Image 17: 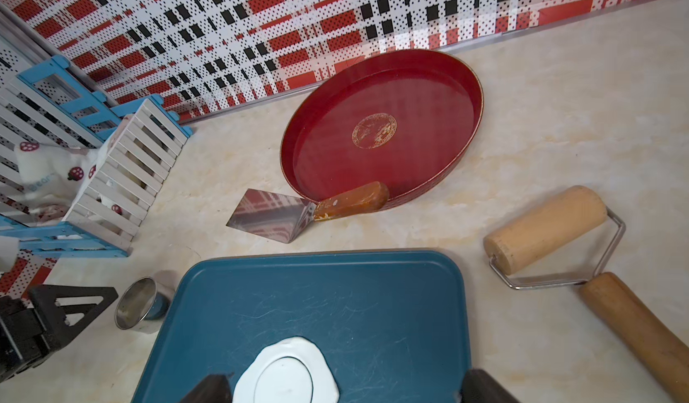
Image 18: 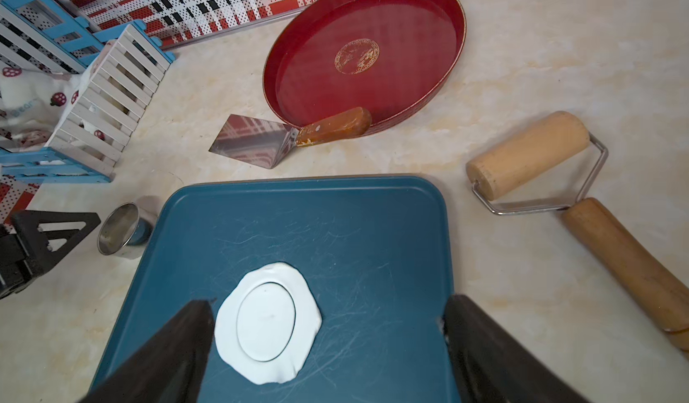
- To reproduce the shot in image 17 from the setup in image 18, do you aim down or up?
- Up.
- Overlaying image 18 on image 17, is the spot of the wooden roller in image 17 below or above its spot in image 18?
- Below.
